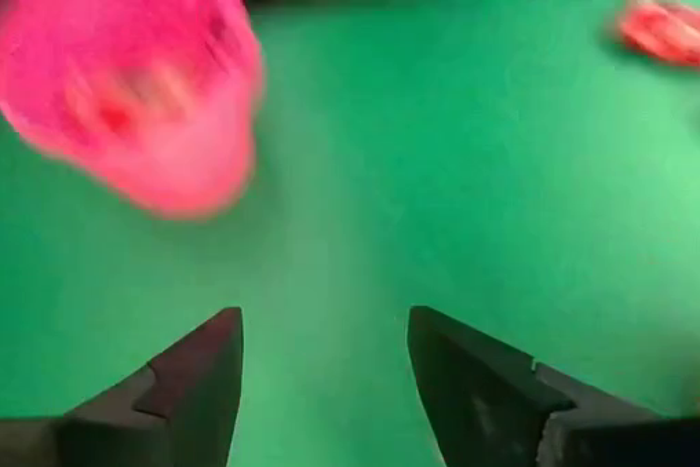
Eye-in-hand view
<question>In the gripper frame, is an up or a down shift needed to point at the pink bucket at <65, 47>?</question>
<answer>up</answer>
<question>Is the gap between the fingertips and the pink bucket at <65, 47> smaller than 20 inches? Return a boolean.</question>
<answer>True</answer>
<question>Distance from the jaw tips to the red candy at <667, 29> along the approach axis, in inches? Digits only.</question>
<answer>11.0</answer>
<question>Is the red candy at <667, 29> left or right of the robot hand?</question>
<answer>right</answer>
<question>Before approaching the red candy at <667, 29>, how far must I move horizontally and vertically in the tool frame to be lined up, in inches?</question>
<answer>10.8 to the right / 3.7 up</answer>
